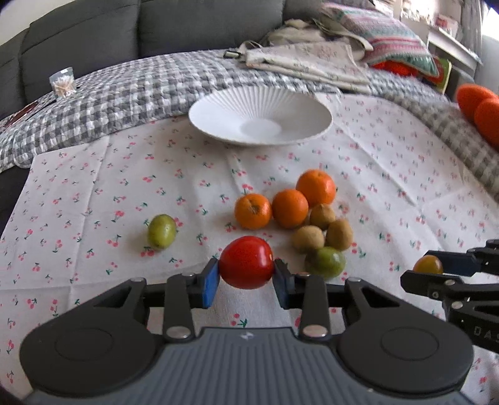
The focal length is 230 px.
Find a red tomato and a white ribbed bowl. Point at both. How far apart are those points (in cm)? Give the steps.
Red tomato: pixel (246, 260), depth ≈ 12.9 cm
White ribbed bowl: pixel (239, 116), depth ≈ 36.4 cm
Difference in the image plane ≈ 18.4 cm
Depth difference = 36.4 − 12.9 = 23.5 cm
Total distance = √(difference in the image plane² + depth difference²) = √(18.4² + 23.5²) = 29.8 cm
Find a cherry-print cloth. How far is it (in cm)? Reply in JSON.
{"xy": [73, 238], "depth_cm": 21.2}
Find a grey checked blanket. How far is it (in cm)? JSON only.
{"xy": [128, 94], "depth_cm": 36.1}
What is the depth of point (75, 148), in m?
0.338
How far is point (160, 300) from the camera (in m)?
0.083
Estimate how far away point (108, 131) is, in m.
0.351
